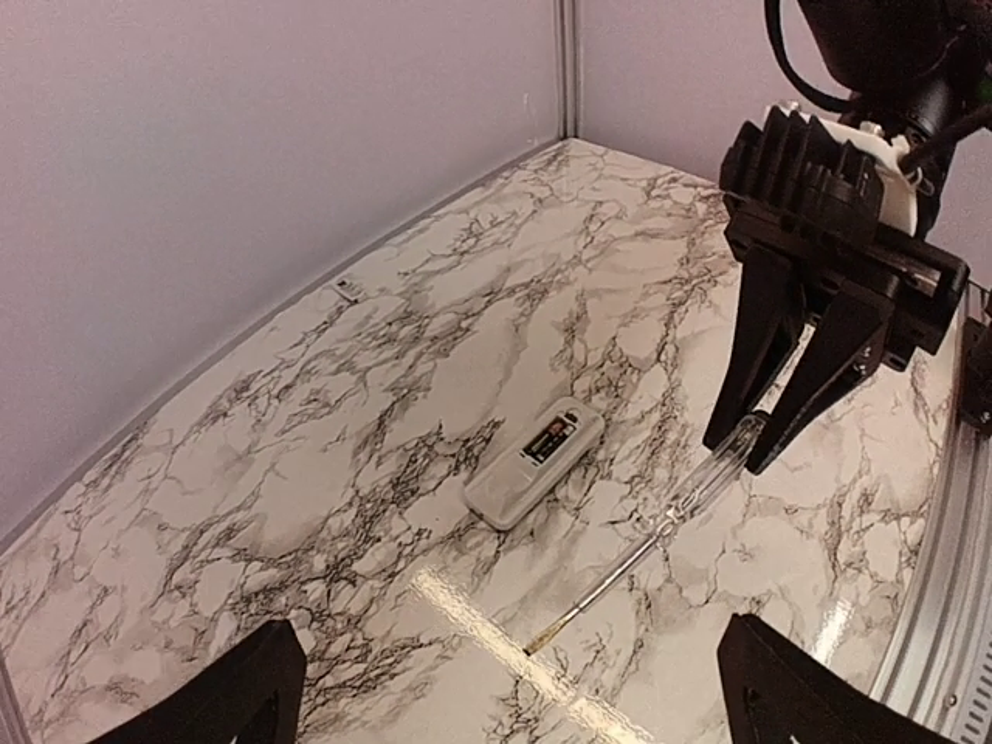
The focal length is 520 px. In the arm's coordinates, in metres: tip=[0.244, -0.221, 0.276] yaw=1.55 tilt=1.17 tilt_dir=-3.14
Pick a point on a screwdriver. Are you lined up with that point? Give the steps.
Screwdriver: at (682, 504)
Going straight down, the gripper lands at: (535, 741)
Error right in the picture ≈ 0.061 m
Error up in the picture ≈ 0.068 m
Picture right, in the arm's axes = (cos(yaw), sin(yaw)) = (cos(1.55), sin(1.55)) = (0.021, 1.000)
Picture up, in the arm's axes = (-sin(yaw), cos(yaw)) = (-1.000, 0.021)
Move = error right × picture right + error up × picture up = 0.061 × (0.021, 1.000) + 0.068 × (-1.000, 0.021) = (-0.067, 0.062) m
Target = tip + move = (0.244, -0.221) + (-0.067, 0.062) = (0.177, -0.159) m
Distance to move = √((-0.067)² + 0.062²) = 0.091 m
Lined up (within 0.02 m)? 0.091 ≥ 0.02, so no
